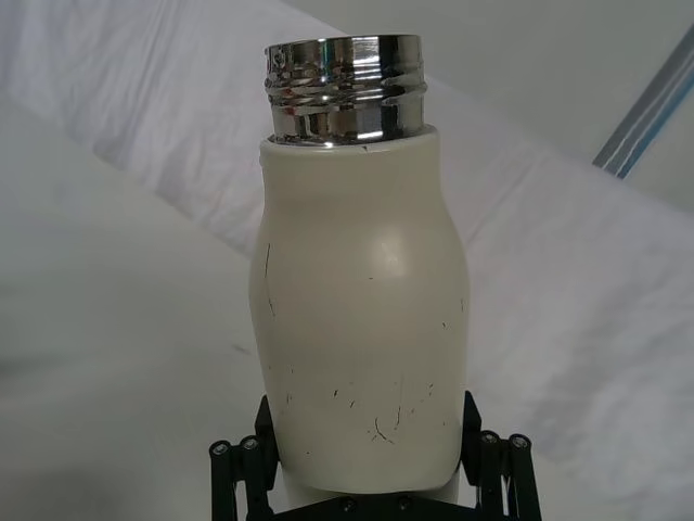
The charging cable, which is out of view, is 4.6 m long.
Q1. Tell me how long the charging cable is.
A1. The charging cable is 4.6 m long.

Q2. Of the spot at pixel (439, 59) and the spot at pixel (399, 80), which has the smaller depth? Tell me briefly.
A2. I'd say the spot at pixel (399, 80).

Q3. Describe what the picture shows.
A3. A scratched, cream-coloured bottle with a shiny silver top sits between the black jaws of a gripper, with pale fabric behind it.

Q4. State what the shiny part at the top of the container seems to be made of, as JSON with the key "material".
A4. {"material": "metal"}

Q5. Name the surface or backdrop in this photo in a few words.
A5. Pale, wrinkled fabric

